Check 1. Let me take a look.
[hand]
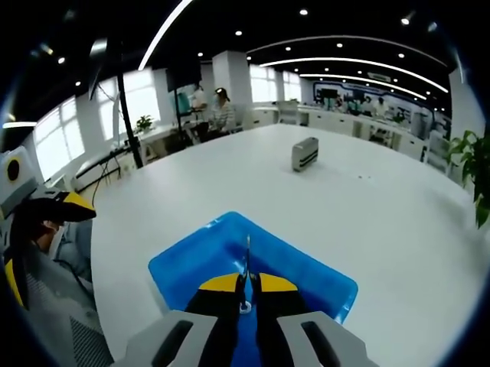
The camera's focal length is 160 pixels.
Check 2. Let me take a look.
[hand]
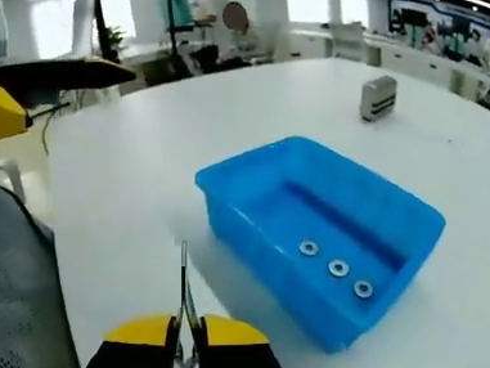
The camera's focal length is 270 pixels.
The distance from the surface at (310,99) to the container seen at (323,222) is 384 mm.
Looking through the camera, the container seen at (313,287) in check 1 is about 130 mm away.
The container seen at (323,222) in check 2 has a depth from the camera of 235 mm.
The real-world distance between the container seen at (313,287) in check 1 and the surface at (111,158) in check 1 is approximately 753 mm.
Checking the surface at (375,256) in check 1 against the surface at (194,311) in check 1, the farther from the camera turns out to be the surface at (375,256) in check 1.
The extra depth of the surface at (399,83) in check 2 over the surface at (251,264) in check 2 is 550 mm.
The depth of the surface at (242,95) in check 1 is 3466 mm.
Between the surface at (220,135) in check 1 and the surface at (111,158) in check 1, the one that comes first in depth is the surface at (111,158) in check 1.
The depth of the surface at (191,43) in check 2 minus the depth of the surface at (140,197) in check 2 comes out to 1811 mm.
